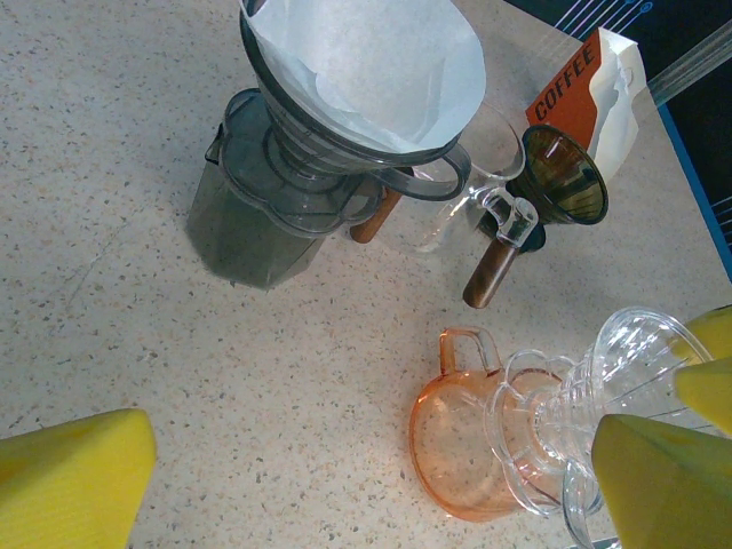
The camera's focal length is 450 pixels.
Is the brown handle seen at (499, 256) inside a full-height crop that spans from the image's left edge to the gripper?
Answer:
no
A laser rangefinder at the camera fires one pulse that strikes both the brown handle seen at (499, 256) and the white paper filter seen at (390, 73). Does the reflection off the brown handle seen at (499, 256) come back later?
Answer:
yes
For an observer way out past the white paper filter seen at (390, 73) and the brown handle seen at (499, 256), facing the camera, which would be the foreground object, the white paper filter seen at (390, 73) or the brown handle seen at (499, 256)?
Answer:
the brown handle
